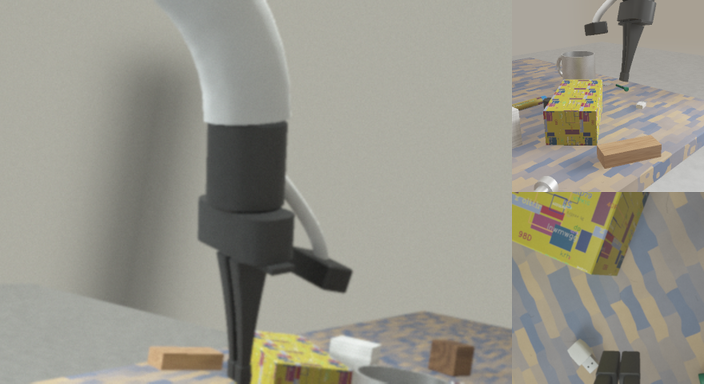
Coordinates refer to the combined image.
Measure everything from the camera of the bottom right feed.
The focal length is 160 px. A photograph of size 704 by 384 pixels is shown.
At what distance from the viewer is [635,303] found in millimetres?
142

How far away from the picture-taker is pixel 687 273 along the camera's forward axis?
0.126 meters

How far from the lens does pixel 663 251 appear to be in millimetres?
131

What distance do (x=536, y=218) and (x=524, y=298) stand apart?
0.102 meters

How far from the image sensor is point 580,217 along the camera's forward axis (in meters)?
0.090

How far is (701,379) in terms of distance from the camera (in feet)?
0.390

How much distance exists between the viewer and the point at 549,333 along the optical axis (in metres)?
0.171

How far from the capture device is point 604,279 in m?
0.149

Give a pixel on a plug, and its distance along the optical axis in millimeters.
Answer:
(583, 355), 149 millimeters

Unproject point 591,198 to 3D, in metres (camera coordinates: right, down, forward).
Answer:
(-0.008, -0.048, 0.087)

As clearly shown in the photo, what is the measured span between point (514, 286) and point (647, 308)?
136 millimetres

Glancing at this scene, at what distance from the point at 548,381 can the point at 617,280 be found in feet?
0.415

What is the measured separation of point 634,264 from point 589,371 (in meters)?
0.106

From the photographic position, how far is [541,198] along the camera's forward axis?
96 millimetres

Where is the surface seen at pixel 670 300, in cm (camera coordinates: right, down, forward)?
(5.4, 1.1, 13.2)
